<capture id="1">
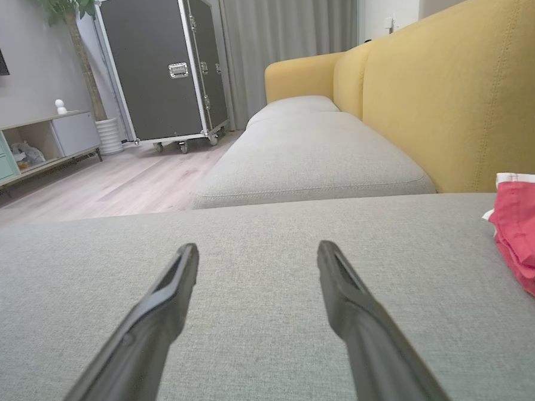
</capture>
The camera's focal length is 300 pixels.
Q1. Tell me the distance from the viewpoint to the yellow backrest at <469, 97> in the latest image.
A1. ~1.9 feet

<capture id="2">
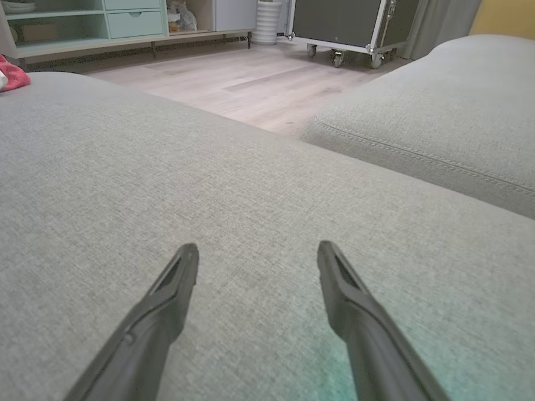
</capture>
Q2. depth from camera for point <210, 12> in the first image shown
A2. ~10.1 feet

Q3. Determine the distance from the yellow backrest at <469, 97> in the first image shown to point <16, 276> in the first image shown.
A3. ~2.5 feet

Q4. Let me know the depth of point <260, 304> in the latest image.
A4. ~0.4 feet

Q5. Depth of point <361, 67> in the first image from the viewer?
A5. ~5.2 feet

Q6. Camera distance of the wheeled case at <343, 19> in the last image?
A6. ~7.4 feet

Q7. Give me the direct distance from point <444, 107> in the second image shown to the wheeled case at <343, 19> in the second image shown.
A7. ~7.1 feet

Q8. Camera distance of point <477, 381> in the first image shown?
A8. ~0.6 feet

